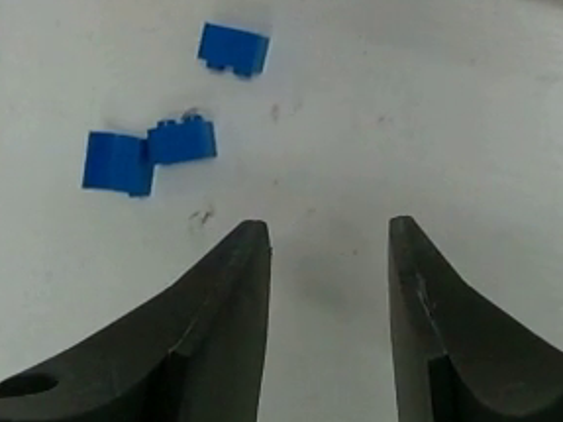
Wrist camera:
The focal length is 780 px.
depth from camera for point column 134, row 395 ~7.2cm
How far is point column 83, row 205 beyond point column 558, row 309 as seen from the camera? ~4.2cm
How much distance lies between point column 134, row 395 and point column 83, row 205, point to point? ~15.9cm
